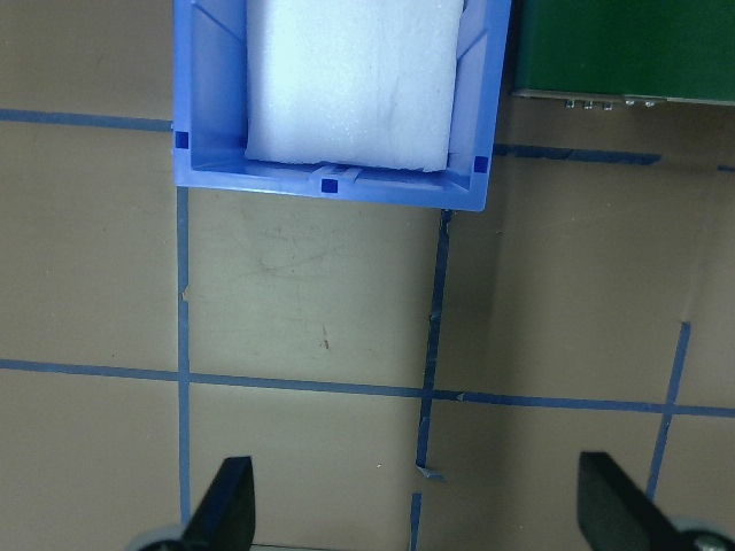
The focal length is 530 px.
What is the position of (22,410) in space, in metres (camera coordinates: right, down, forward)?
(-0.346, 0.134, 0.522)

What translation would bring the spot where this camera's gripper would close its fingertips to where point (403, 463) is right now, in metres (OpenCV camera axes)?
(0.019, 0.132, 0.374)

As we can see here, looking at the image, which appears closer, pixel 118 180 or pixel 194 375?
pixel 118 180

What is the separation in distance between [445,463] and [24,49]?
533 millimetres

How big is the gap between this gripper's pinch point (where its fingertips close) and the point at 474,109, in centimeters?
25.4

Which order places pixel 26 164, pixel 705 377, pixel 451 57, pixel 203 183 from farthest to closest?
pixel 705 377
pixel 26 164
pixel 451 57
pixel 203 183

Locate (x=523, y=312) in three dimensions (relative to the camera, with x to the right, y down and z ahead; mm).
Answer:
(141, 36, 496)

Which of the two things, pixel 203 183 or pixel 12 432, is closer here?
pixel 203 183

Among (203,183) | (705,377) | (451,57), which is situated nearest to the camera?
(203,183)

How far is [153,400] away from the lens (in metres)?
0.518

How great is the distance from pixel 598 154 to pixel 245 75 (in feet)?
1.003

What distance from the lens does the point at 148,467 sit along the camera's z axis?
1.761ft

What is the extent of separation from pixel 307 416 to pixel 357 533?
0.472 ft

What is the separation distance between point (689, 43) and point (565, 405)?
328 mm

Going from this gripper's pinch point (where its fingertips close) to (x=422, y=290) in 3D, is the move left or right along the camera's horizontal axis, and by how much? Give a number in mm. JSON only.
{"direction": "right", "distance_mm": 34}

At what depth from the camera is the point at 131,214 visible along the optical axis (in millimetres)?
474

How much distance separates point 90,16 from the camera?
0.435m

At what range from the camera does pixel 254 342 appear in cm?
50.4

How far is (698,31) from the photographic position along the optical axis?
37.8 cm

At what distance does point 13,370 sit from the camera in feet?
1.678

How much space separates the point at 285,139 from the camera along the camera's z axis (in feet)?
1.426

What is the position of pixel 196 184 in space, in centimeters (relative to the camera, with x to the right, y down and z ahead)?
(-11.0, -5.6, 33.2)

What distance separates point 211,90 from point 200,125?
0.033m

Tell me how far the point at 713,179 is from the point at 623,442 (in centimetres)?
26.4

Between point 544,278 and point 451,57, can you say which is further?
point 544,278

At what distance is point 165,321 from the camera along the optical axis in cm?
49.9

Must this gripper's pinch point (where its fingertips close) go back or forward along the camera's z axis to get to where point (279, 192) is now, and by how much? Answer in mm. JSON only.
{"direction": "forward", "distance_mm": 169}
